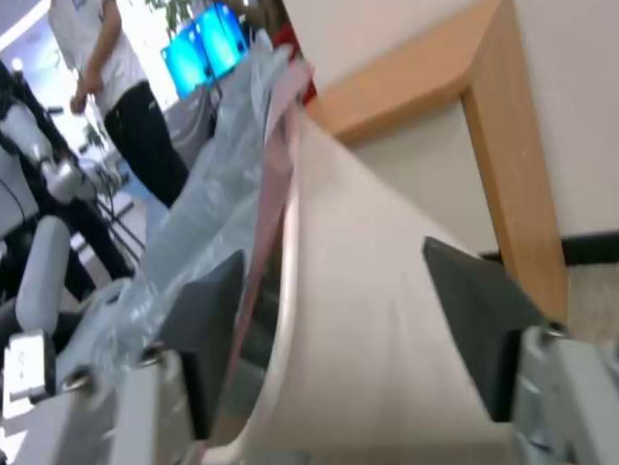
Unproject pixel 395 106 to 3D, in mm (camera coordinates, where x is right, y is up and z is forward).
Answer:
(96, 106, 379)

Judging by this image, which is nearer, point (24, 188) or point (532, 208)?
point (532, 208)

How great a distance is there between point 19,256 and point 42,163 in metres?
0.31

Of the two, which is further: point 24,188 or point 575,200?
point 24,188

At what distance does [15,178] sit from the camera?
50.13 inches

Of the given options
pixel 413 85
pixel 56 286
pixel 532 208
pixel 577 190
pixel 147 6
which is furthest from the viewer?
pixel 147 6

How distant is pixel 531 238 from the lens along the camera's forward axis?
0.49 m

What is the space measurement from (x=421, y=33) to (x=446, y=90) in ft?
1.13

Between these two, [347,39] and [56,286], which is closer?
[347,39]

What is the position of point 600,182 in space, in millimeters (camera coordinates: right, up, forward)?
(549, 71, 632)

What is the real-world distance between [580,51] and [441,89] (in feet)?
1.31

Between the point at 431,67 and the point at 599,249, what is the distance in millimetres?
528

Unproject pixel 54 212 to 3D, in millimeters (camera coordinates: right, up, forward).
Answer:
(-1067, 61, 1406)

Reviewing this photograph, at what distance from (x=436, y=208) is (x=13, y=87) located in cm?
158.5

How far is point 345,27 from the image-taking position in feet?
2.39

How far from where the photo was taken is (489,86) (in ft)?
1.30

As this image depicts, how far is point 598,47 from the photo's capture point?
0.55 metres

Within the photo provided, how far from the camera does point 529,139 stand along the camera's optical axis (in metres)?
0.55

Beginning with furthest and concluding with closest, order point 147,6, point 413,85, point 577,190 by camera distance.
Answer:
1. point 147,6
2. point 577,190
3. point 413,85

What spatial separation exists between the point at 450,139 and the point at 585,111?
404 mm

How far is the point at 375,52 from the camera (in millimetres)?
719

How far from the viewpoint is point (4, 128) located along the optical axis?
120.8cm

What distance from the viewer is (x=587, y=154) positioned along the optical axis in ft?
2.04
